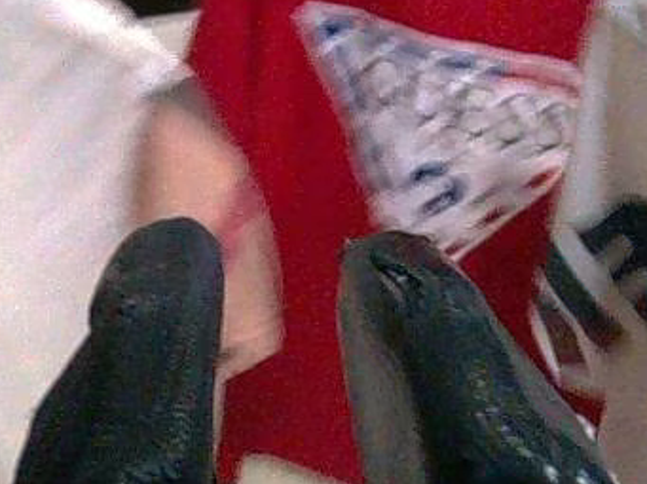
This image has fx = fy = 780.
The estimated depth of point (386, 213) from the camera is 59.6 cm.
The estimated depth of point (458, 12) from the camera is 49.8 cm.
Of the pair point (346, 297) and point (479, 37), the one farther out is point (479, 37).
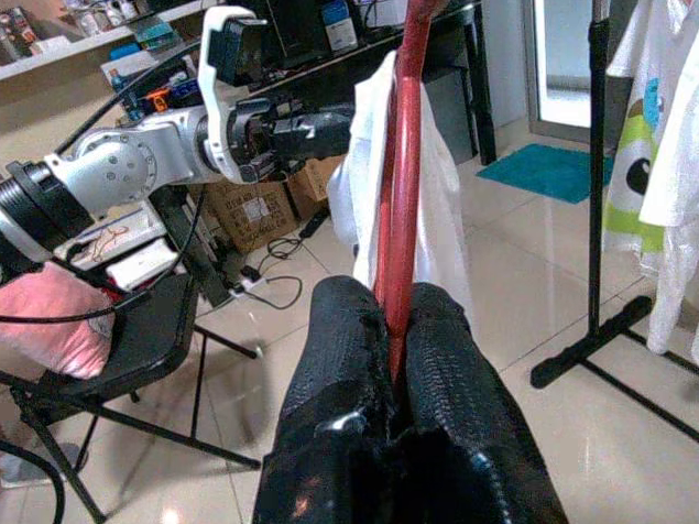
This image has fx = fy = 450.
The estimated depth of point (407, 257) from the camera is 8.1 cm.
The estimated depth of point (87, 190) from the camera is 32.7 cm.
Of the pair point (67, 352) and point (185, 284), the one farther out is point (185, 284).
